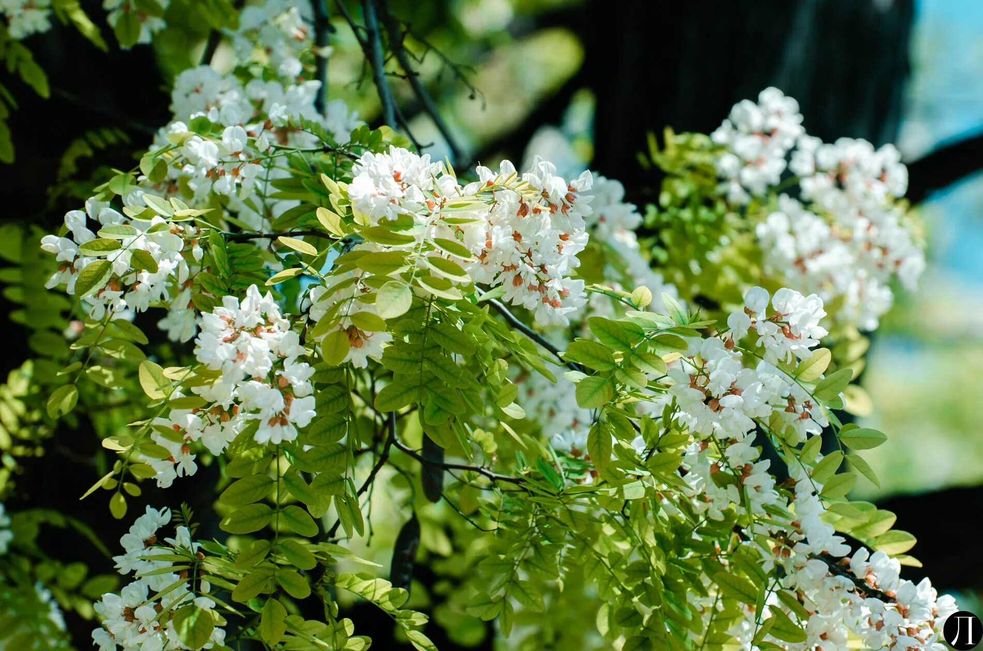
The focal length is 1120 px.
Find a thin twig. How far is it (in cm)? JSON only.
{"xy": [456, 465], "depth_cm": 72.7}
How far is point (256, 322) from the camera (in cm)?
60.2
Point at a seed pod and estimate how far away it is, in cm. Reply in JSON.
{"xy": [405, 553], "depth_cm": 79.5}
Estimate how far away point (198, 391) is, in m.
0.607
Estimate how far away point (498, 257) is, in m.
0.663
